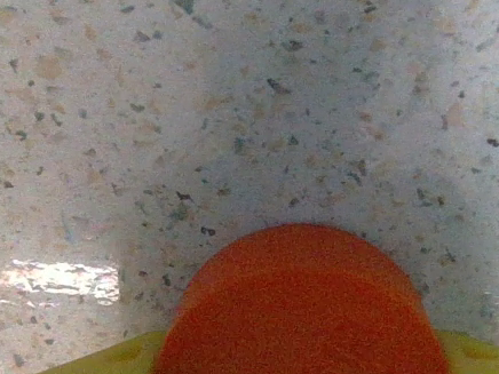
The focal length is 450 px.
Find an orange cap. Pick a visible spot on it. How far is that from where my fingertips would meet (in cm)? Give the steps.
Where the fingertips would meet: pixel (301, 356), depth ≈ 9.3 cm
Orange cap: pixel (301, 351), depth ≈ 7.5 cm
Ahead = object depth − fingertip depth = 7.5 − 9.3 = -1.8 cm
Right of the fingertips ≈ 0.0 cm
Down from the fingertips ≈ -0.8 cm
Distance = √(ahead² + right² + down²) = √((-1.8)² + 0.0² + (-0.8)²) = 2.0 cm
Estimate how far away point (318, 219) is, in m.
0.09
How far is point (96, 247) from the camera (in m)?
0.09
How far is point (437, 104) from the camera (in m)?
0.08
